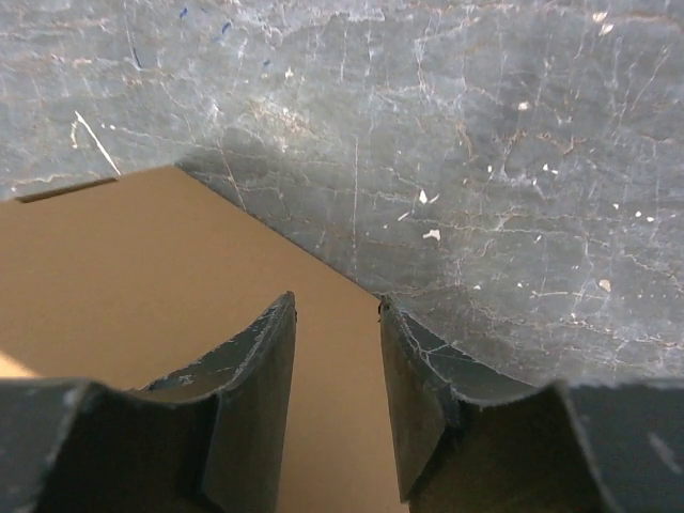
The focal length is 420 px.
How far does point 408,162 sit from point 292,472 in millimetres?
183

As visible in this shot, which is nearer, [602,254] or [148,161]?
[602,254]

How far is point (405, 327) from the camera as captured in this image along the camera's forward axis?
111 millimetres

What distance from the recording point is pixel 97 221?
0.632ft

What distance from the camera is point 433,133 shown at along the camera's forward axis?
24.7 centimetres

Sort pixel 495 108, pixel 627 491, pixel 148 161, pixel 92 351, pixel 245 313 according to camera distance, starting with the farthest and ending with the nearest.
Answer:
1. pixel 148 161
2. pixel 495 108
3. pixel 245 313
4. pixel 92 351
5. pixel 627 491

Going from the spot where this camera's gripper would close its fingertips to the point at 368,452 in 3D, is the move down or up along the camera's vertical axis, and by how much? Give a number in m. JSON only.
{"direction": "down", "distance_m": 0.060}

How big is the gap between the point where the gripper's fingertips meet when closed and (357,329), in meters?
0.089

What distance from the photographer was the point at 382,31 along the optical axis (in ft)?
0.768

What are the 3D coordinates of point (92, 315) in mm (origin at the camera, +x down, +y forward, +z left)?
(21, 152, 92)

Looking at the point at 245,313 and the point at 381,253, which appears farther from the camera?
the point at 381,253

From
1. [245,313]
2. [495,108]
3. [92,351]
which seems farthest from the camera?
[495,108]

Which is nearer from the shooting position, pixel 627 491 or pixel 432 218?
pixel 627 491

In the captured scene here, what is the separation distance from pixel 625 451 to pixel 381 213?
0.242 m

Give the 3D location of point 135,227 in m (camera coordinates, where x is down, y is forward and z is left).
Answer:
(-0.015, 0.203, 0.101)

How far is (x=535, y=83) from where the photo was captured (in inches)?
9.02

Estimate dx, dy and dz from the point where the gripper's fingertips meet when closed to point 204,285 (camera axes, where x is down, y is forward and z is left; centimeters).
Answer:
(-0.4, 4.6, 6.2)

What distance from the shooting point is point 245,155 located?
27.1cm

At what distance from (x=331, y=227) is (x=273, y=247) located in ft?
0.139

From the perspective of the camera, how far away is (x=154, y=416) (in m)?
0.043

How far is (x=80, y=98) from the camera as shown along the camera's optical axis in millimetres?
278

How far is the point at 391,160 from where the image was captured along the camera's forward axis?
25.7cm

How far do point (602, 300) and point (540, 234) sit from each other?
0.060 m

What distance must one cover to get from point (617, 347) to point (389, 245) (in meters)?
0.164

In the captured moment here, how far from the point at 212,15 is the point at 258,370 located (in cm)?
24.1

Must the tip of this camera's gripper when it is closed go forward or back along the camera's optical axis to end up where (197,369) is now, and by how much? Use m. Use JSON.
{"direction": "back", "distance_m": 0.066}

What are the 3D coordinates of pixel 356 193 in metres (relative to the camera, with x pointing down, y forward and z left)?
(-0.041, 0.267, -0.009)
